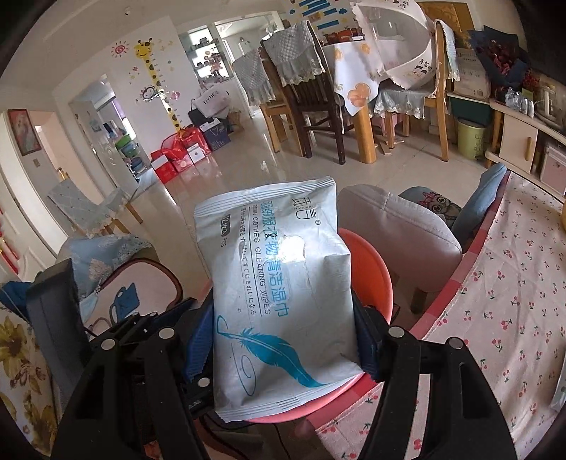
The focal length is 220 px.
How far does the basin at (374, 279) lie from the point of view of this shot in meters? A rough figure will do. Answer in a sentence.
It's roughly 0.2 m from the lens.
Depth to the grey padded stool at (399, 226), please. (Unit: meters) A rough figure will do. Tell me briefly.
Approximately 0.3 m.
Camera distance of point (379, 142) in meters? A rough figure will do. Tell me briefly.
Around 1.4 m.
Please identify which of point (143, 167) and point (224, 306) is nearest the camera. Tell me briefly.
Point (224, 306), it seems.
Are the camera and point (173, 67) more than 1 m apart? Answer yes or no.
Yes
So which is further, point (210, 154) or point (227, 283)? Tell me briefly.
point (210, 154)
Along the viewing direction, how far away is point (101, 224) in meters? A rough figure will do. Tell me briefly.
Roughly 1.4 m.
